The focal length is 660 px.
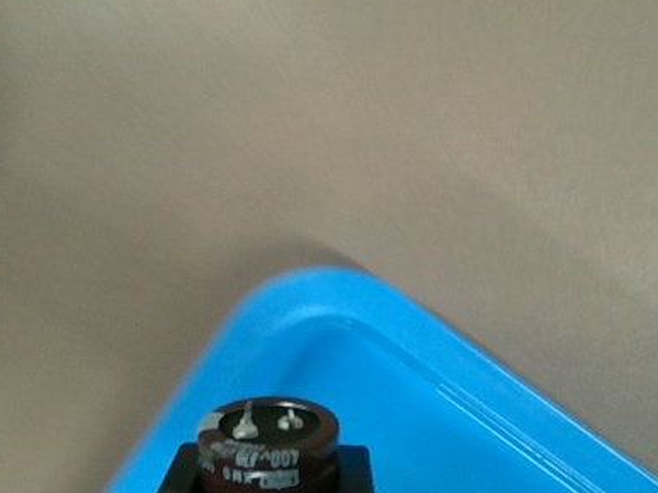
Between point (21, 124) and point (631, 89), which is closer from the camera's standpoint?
point (631, 89)

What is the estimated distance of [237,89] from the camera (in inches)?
8.65

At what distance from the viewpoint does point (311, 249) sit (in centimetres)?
22.3

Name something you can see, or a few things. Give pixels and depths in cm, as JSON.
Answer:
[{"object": "dark brown capacitor", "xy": [269, 490], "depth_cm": 12.6}, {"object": "blue tray", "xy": [529, 490], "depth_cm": 22.3}]

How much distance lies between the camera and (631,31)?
8.03 inches

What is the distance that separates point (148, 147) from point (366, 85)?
0.252 ft

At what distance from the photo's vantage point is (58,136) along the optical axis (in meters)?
0.228

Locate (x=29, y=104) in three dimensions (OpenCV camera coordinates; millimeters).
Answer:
(-105, -50, 228)

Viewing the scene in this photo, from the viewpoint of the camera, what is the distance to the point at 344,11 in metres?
0.213

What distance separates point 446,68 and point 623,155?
0.062 meters

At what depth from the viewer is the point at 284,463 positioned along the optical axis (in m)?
0.126

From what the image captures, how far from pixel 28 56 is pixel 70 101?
0.022 meters

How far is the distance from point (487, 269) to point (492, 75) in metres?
0.062

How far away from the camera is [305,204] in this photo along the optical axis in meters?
0.222

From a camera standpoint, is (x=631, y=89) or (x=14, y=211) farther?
(x=14, y=211)

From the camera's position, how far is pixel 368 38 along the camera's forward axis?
213 millimetres

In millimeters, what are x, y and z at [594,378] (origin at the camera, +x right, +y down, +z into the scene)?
(87, 43, 218)
